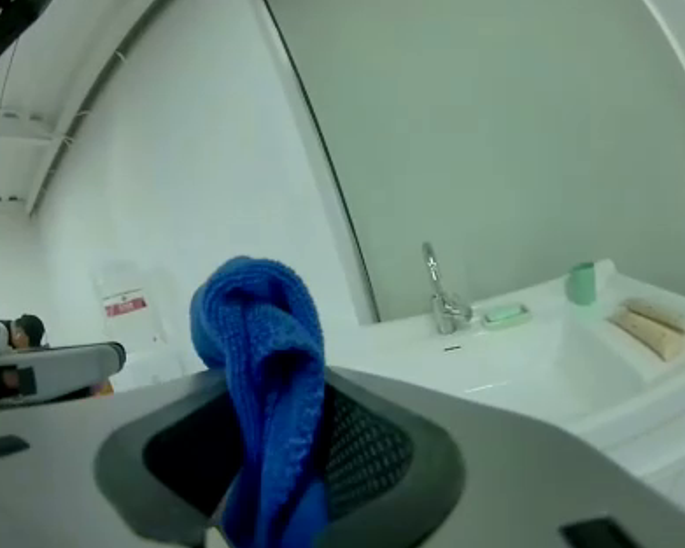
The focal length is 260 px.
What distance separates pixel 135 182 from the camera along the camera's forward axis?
114.3 cm

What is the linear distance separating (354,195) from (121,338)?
128.2 cm

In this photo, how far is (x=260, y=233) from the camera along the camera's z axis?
92.8 cm

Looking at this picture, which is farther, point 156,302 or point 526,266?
point 156,302

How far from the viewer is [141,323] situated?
110.9cm

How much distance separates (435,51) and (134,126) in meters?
1.59

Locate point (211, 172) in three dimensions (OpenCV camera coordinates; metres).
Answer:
(-0.542, -0.426, 0.963)

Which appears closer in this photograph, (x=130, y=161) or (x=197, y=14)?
(x=197, y=14)

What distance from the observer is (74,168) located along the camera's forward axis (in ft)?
4.60

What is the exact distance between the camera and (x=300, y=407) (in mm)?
85

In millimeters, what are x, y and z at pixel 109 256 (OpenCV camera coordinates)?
(-1512, -79, 1318)

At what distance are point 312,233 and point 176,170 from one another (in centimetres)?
78.3

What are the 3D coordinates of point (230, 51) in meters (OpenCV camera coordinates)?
(-0.449, -0.974, 0.847)

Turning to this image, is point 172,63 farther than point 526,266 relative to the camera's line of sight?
Yes

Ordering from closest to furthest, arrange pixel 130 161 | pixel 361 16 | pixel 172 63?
pixel 361 16
pixel 172 63
pixel 130 161

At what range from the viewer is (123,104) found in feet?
3.61

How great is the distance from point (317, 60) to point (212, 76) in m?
0.49

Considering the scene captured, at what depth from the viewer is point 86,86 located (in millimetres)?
1139

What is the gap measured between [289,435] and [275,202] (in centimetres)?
89.0

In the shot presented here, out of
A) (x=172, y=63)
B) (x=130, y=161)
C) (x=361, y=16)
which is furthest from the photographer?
(x=130, y=161)

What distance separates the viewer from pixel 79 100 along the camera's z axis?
1.21m

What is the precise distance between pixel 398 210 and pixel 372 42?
2.078 feet

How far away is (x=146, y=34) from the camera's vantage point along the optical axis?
972 millimetres
